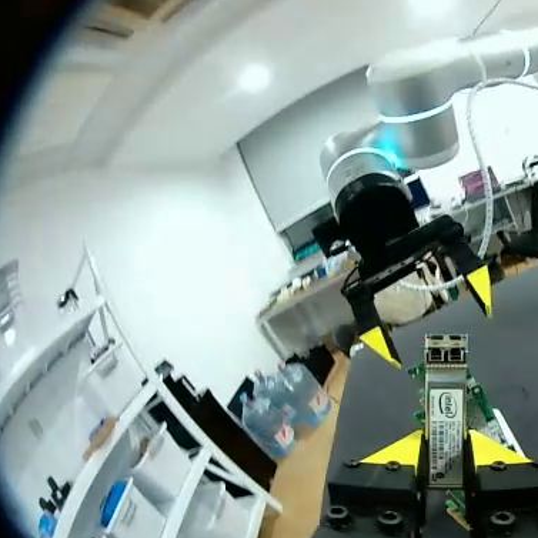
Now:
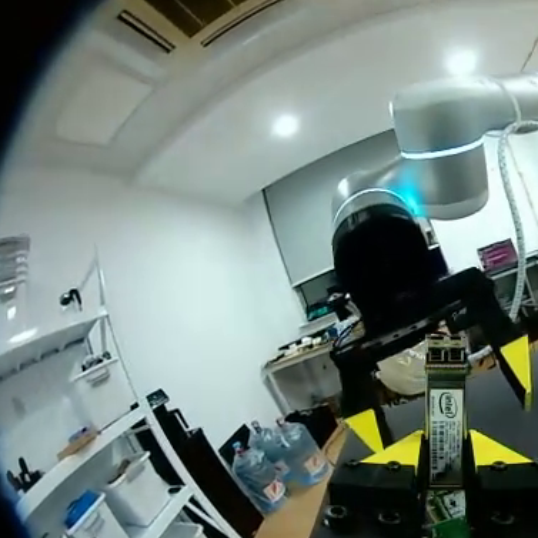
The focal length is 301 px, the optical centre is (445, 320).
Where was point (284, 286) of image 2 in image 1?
[268, 232]
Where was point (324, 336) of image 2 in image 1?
[313, 275]
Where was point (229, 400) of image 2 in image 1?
[229, 354]
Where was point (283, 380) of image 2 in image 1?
[278, 325]
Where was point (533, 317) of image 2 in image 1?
[515, 242]
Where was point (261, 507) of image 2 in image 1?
[274, 454]
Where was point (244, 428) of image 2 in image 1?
[248, 381]
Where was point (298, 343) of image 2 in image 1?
[289, 286]
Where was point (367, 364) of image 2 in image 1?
[368, 296]
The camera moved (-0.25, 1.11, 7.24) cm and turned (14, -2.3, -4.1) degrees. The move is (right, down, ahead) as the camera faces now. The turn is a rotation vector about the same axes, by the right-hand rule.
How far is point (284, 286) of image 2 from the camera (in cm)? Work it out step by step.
Same point in image 1: (268, 232)
Lens distortion: too large to triangulate
Depth ≈ 316.8 cm
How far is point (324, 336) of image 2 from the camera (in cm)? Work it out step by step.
Same point in image 1: (313, 275)
Lens distortion: too large to triangulate
Depth ≈ 261.9 cm
